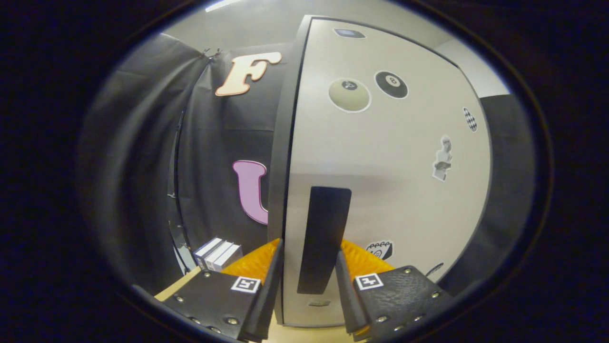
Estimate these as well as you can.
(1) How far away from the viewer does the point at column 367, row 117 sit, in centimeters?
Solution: 14.2
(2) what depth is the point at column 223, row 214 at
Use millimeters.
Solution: 518
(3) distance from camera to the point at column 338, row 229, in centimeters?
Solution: 12.7
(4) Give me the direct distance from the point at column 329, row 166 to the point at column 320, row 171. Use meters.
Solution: 0.010
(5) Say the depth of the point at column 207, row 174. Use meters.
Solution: 0.505
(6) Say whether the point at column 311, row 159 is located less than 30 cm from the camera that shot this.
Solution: Yes
